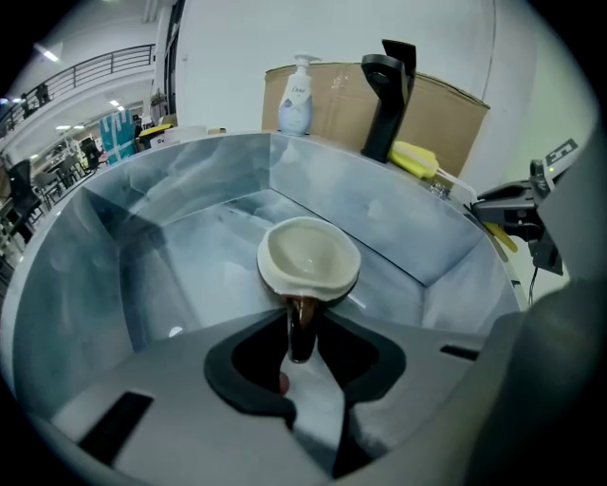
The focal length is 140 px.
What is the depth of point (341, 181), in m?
0.219
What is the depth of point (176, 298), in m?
0.122
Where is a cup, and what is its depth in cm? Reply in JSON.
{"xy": [308, 255], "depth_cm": 17.1}
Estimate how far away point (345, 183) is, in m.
0.216
